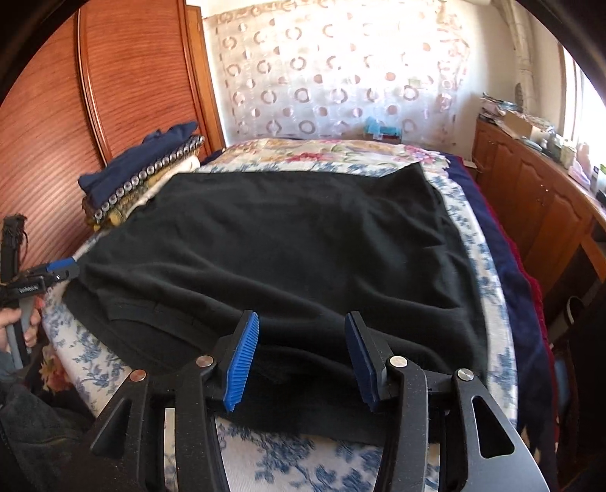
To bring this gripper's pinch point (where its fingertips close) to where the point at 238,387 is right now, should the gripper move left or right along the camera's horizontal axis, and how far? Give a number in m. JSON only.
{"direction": "left", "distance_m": 0.025}

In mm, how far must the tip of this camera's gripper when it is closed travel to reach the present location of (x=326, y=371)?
44

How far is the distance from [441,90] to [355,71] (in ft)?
2.258

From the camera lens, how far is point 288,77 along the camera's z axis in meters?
1.541

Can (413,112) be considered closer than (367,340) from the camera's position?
No

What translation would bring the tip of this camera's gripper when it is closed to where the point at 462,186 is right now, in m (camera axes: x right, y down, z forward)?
(0.710, -0.352, 0.720)

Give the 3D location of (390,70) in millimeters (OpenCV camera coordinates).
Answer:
(661, -1427, 1297)

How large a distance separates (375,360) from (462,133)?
2.125 metres

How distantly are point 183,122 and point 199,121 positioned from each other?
13.8cm

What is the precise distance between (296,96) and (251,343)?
209.2 cm

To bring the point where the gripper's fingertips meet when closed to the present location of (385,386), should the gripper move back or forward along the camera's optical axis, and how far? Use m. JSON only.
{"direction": "back", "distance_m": 0.064}

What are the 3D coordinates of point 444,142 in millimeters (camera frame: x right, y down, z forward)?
(1154, -944, 1526)

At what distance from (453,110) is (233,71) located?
1902 mm

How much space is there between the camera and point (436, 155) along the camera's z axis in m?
1.111

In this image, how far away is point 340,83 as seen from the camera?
59.04 inches

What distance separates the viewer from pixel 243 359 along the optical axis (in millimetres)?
86

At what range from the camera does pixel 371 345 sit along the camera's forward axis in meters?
0.084

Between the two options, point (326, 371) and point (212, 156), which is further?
point (212, 156)

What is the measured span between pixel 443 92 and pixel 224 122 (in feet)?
6.545

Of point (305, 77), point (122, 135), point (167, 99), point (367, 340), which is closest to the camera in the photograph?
point (367, 340)

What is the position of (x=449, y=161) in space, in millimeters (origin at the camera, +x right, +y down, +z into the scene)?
(812, -528, 1055)

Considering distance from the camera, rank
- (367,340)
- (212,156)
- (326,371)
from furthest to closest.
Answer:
1. (212,156)
2. (326,371)
3. (367,340)

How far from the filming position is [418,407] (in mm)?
51

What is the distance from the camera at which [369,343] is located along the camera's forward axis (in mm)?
85

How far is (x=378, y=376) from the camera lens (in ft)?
0.224

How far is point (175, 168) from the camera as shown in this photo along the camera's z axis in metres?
0.465
